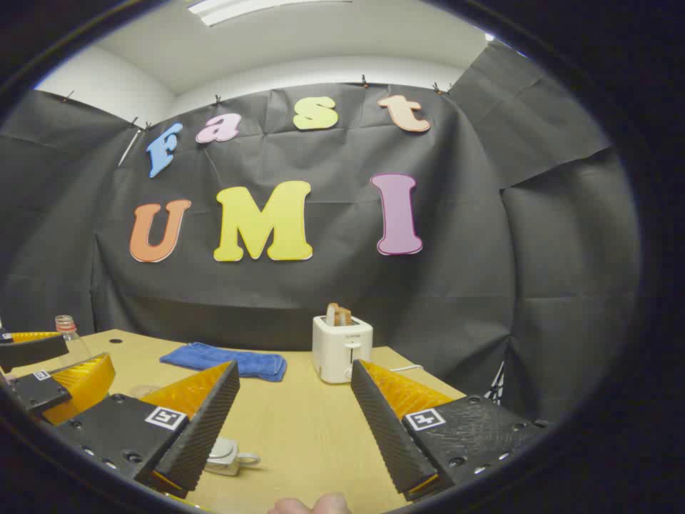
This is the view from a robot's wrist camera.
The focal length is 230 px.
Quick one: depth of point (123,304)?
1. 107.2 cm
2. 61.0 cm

2

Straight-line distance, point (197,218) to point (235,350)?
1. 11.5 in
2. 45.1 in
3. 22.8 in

3

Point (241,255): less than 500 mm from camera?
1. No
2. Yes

1

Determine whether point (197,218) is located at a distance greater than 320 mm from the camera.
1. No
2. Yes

2

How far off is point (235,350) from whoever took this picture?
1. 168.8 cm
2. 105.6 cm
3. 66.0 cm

3

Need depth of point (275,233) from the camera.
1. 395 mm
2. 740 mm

2

